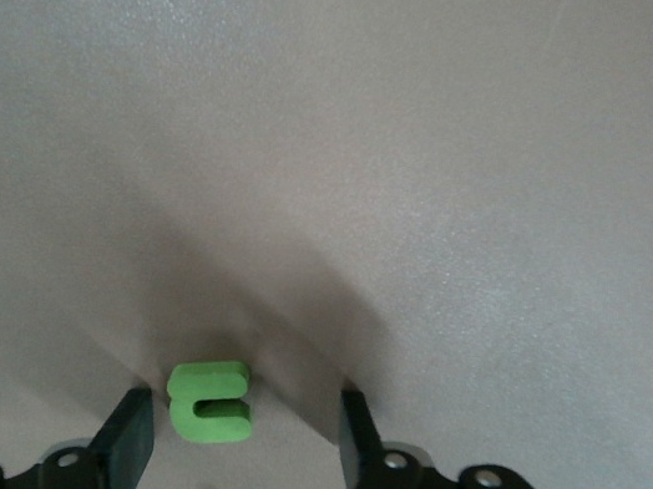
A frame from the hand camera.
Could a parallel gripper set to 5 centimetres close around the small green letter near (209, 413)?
Yep.
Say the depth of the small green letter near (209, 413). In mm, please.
148 millimetres.
